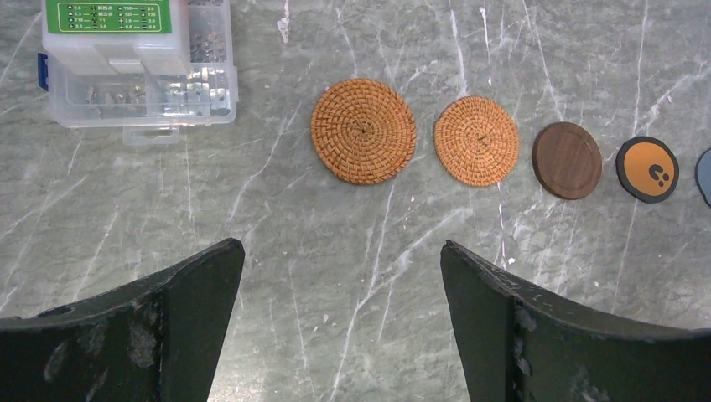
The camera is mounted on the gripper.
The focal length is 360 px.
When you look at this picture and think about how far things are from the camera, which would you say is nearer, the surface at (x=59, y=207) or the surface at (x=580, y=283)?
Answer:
That's the surface at (x=59, y=207).
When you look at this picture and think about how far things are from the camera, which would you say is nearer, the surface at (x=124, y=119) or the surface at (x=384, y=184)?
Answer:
That's the surface at (x=124, y=119).
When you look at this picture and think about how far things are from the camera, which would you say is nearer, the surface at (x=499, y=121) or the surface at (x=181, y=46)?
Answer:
That's the surface at (x=181, y=46).
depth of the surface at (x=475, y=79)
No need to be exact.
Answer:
40 centimetres.
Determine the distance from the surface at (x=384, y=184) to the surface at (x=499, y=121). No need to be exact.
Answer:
Approximately 15 centimetres.
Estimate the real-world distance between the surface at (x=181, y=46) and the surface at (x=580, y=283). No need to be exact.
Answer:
It's about 45 centimetres.
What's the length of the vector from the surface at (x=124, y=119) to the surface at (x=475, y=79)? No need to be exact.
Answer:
It's about 35 centimetres.
